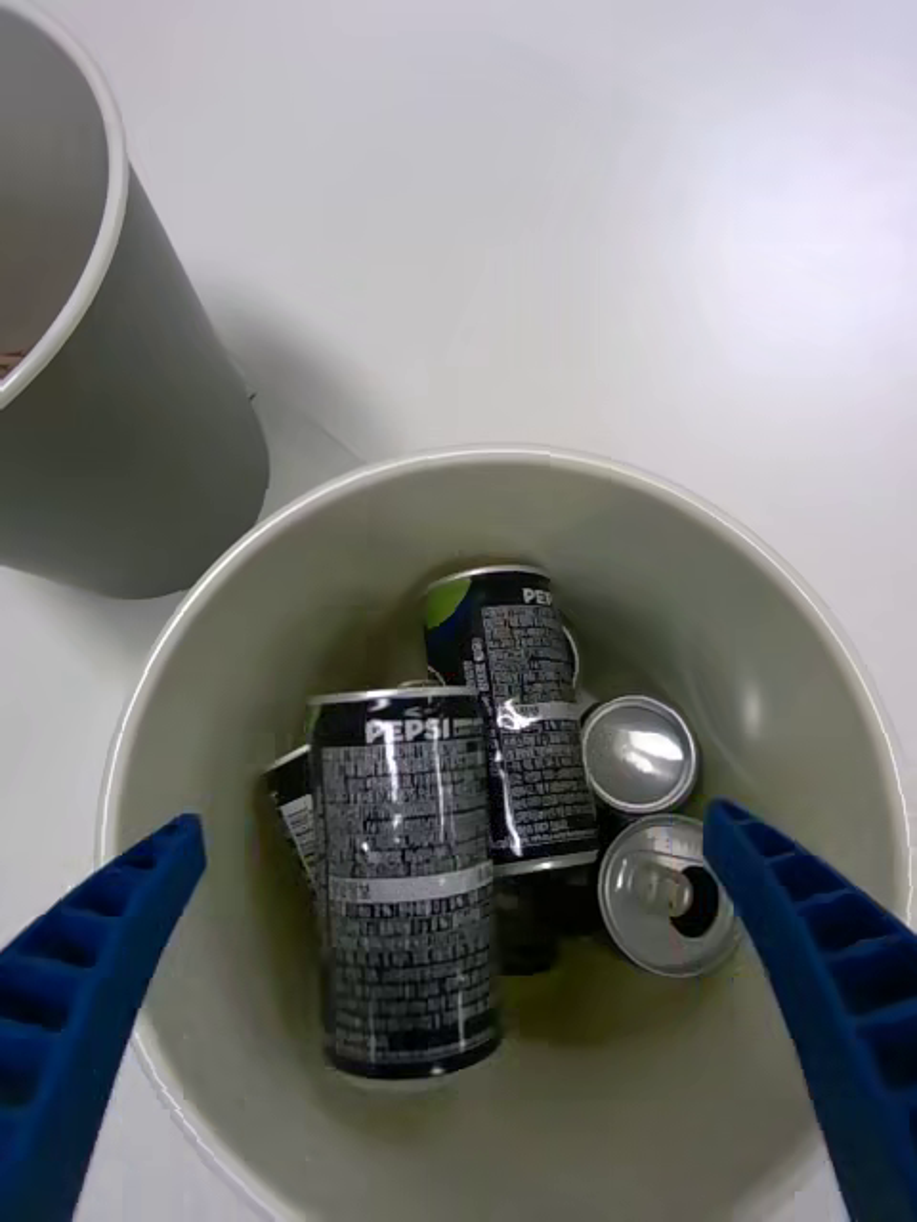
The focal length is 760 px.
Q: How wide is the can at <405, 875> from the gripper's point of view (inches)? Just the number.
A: 2.0
